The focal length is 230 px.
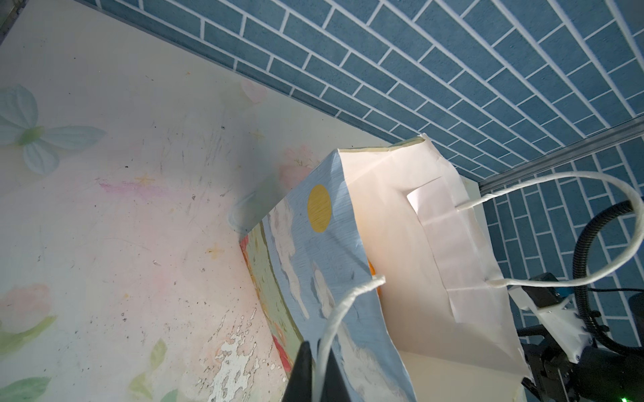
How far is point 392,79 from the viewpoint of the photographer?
1.553 ft

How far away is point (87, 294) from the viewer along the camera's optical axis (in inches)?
10.55

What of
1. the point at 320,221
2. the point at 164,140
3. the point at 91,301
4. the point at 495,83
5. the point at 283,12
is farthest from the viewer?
the point at 495,83

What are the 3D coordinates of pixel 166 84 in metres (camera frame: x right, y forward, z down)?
(-0.248, 0.382, -0.213)

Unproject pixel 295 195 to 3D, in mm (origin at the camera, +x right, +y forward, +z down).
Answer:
(-14, 169, -16)

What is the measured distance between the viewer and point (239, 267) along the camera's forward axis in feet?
1.159

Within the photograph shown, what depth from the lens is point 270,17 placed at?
15.08 inches

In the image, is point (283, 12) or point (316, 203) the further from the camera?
point (283, 12)

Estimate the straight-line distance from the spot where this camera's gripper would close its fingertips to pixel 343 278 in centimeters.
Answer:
4.2

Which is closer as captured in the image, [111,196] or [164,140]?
[111,196]

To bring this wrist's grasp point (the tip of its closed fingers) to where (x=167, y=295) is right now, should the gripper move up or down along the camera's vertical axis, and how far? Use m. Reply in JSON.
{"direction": "down", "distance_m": 0.045}

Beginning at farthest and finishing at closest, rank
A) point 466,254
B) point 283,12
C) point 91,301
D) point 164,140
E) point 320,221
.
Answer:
point 283,12, point 164,140, point 91,301, point 466,254, point 320,221

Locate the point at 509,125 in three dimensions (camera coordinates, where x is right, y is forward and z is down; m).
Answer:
(0.500, 0.579, -0.224)

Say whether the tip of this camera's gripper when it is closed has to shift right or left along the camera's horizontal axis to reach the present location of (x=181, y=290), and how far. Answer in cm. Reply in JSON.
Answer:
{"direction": "left", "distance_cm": 18.2}

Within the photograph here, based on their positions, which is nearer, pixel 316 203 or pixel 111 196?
pixel 316 203

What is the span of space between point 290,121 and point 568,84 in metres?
0.579

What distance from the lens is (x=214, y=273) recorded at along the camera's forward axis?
0.336 meters

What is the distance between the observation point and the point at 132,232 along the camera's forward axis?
30.4 centimetres

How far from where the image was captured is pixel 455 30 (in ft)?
1.265

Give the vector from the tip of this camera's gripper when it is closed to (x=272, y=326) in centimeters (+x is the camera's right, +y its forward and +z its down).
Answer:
(-6.0, 23.6, 9.6)

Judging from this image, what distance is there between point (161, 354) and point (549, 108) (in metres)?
0.873

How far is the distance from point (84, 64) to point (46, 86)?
0.186ft

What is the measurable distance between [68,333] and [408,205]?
389 mm

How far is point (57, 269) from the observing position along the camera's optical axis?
262 mm

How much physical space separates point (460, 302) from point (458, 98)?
0.488 metres

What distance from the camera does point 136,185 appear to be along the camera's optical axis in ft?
1.053

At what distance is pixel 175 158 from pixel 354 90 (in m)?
0.379
